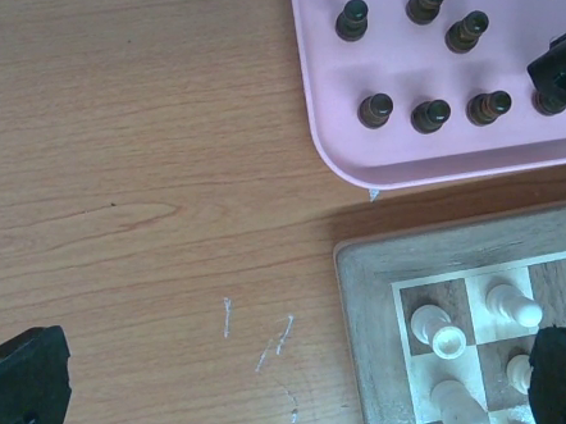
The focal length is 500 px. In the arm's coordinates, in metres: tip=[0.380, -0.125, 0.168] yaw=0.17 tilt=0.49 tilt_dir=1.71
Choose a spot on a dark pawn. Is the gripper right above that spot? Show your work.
Dark pawn: at (424, 3)
Where the gripper would land: (294, 266)
Error right in the image ≈ 0.061 m
Error up in the image ≈ 0.123 m
Image right, in the arm's axes = (cos(yaw), sin(yaw)) = (cos(0.17), sin(0.17)) = (0.986, 0.169)
Image up, in the arm's axes = (-sin(yaw), cos(yaw)) = (-0.169, 0.986)
Move = error right * image right + error up * image up = 0.061 * (0.986, 0.169) + 0.123 * (-0.169, 0.986) = (0.039, 0.132) m
Target = tip + move = (0.380, -0.125) + (0.039, 0.132) = (0.419, 0.007) m
Length of the move = sqrt(0.039^2 + 0.132^2) = 0.138 m
Lined up (within 0.02 m)? 0.138 >= 0.02, so no
